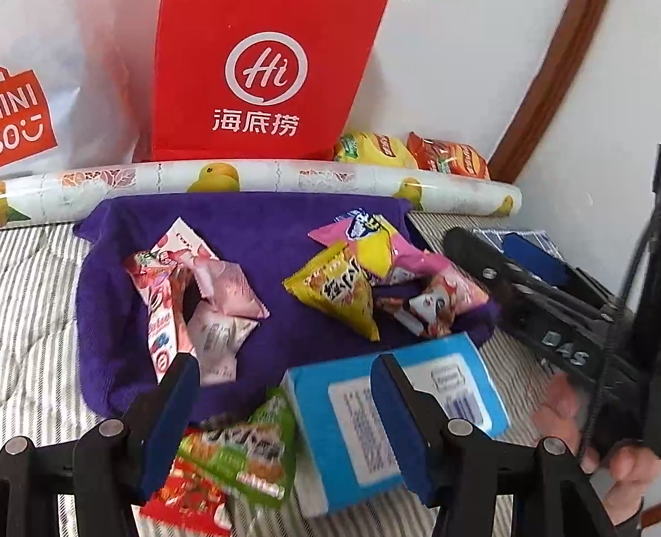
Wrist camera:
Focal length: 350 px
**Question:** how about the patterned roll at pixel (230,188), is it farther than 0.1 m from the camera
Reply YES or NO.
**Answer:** YES.

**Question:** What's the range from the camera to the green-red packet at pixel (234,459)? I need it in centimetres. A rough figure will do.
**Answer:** Its depth is about 15 cm.

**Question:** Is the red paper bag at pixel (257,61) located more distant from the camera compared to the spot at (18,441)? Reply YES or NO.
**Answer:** YES.

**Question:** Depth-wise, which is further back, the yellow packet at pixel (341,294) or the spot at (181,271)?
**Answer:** The yellow packet at pixel (341,294) is more distant.

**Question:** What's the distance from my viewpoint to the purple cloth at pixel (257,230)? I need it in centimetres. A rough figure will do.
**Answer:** I'd estimate 35 cm.

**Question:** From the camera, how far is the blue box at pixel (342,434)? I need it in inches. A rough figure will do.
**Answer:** It's about 7 in away.

